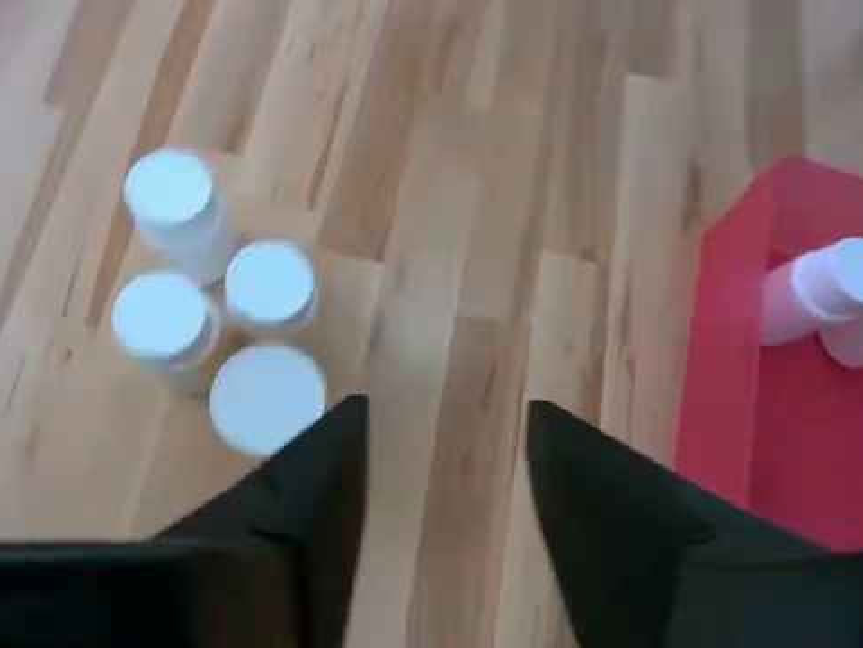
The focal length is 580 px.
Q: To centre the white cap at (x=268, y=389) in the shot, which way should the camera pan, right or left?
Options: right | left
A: left
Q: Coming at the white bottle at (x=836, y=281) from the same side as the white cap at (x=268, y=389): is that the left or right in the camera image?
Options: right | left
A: left
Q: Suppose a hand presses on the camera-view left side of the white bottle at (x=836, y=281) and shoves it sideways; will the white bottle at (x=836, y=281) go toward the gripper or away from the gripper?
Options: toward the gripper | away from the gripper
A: away from the gripper
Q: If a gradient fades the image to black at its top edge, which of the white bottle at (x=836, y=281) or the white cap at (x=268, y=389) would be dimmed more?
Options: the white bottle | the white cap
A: the white bottle
